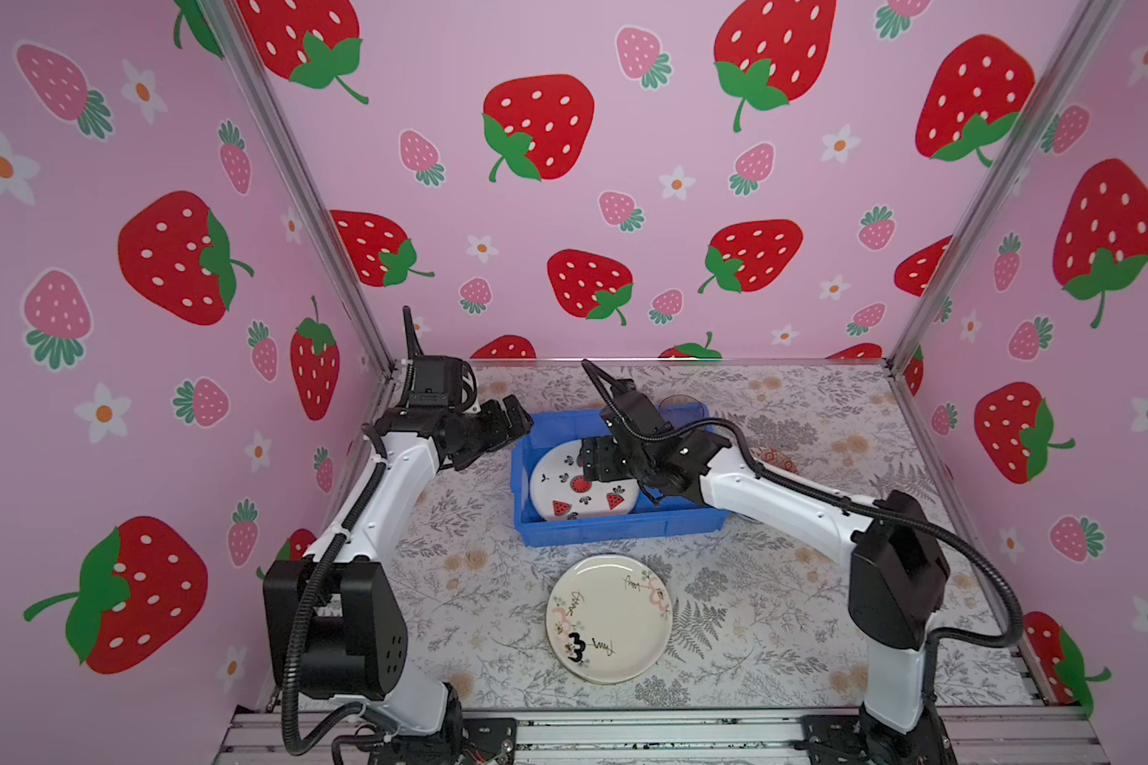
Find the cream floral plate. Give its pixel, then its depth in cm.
(608, 617), 85.4 cm
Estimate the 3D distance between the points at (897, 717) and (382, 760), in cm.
67.1
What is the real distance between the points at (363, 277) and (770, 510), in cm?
93.8
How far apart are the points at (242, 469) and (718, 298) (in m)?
0.917
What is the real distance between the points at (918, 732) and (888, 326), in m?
0.851
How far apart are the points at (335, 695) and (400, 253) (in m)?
0.818
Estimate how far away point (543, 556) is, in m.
0.945
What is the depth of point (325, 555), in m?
0.447
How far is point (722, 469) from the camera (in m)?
0.598
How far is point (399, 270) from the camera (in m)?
1.083
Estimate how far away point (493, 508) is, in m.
1.006
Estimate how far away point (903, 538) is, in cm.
53.9
